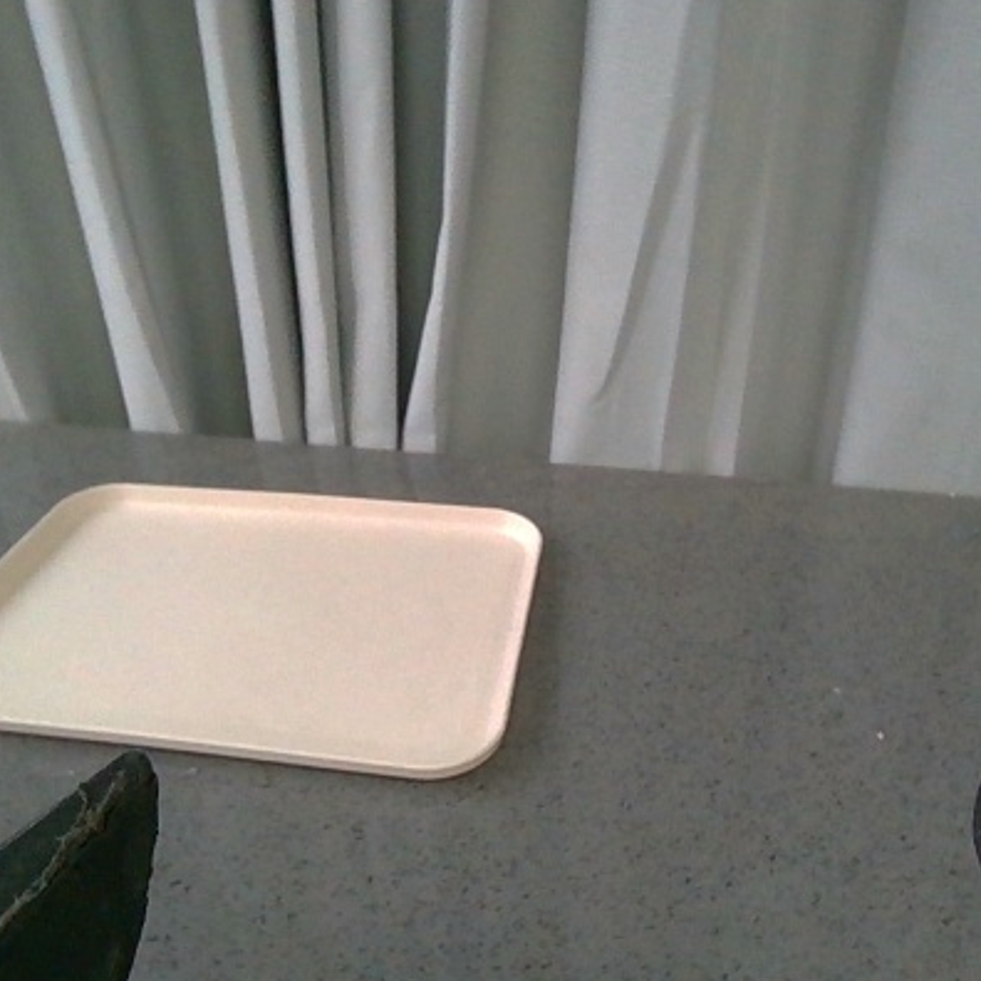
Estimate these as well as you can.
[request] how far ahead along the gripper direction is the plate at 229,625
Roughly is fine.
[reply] 36 cm forward.
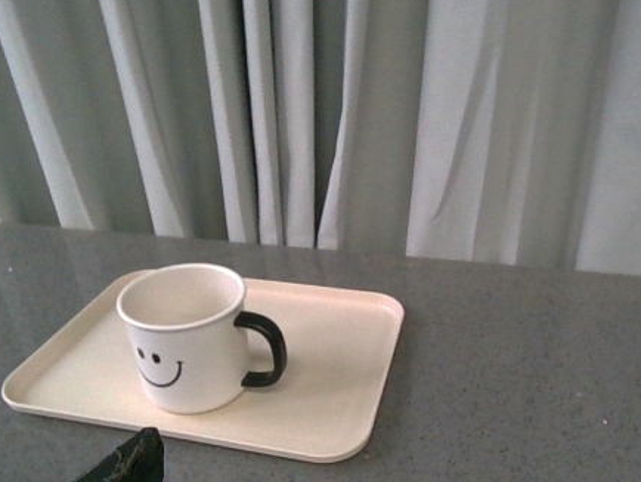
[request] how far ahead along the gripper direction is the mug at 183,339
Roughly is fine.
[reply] 26 cm forward.
